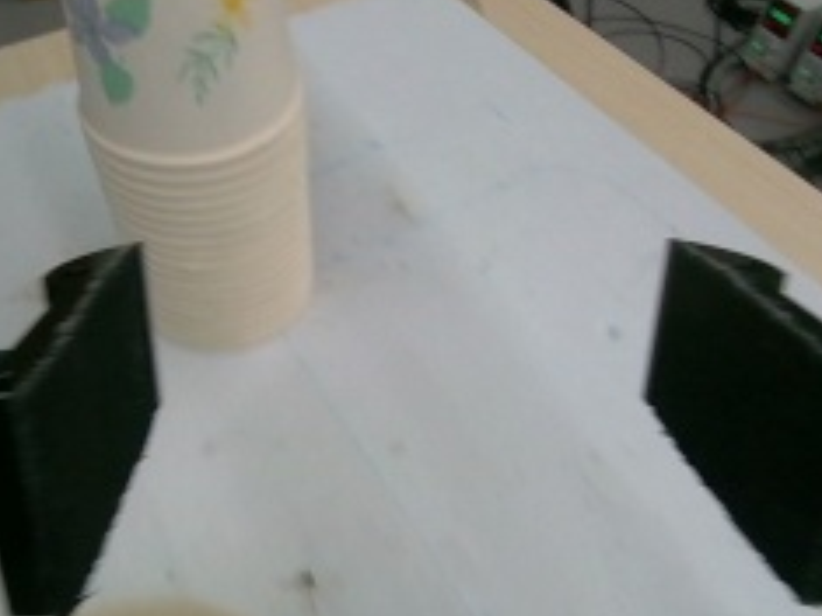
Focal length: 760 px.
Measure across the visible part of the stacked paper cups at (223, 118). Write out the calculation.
Real span ≈ 6.7 cm
Edges: (88, 141), (301, 105)
Span in the image = √((301 − 88)² + (141 − 105)²) = 216 px
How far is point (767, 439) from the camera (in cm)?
8.8
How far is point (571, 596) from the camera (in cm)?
23.9
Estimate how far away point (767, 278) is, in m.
0.096
